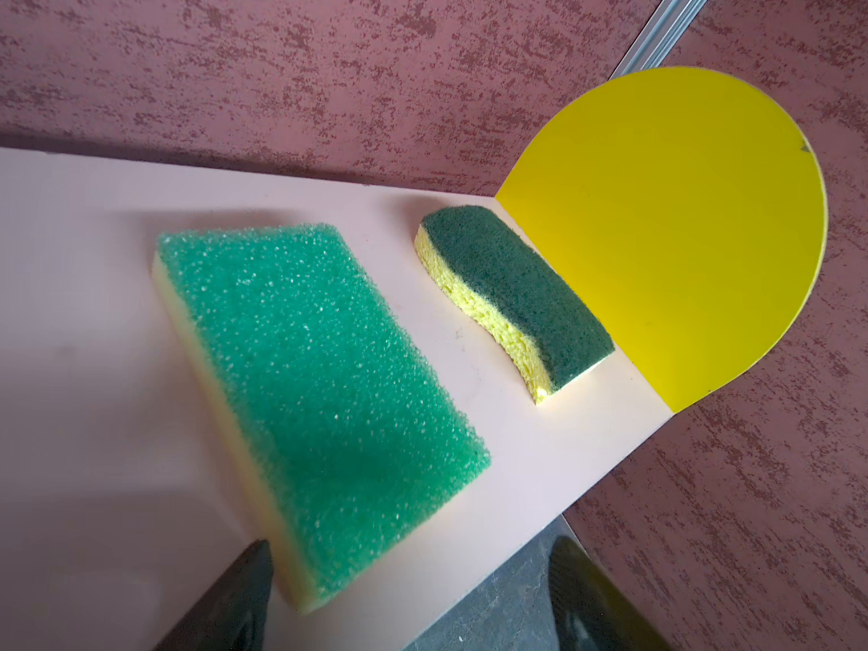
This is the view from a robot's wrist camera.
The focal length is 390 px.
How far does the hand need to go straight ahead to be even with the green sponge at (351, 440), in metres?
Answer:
I'd say 0.028m.
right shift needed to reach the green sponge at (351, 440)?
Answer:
nope
